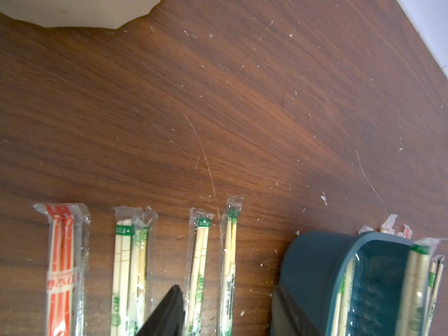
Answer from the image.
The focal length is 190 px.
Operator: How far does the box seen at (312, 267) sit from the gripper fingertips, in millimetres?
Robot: 90
